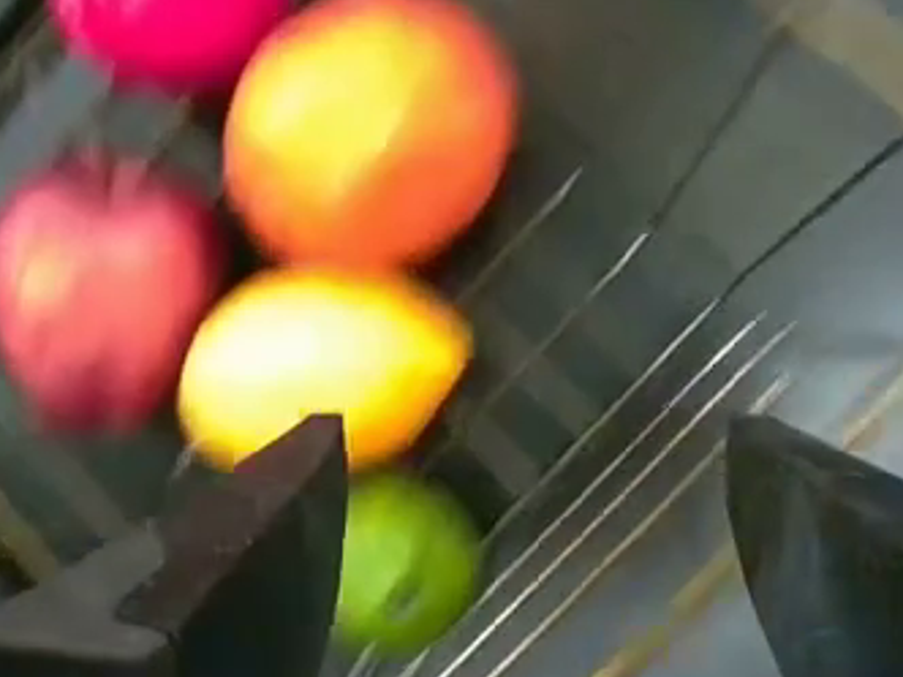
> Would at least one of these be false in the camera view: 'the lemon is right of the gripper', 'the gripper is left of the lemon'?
Yes
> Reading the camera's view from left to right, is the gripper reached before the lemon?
No
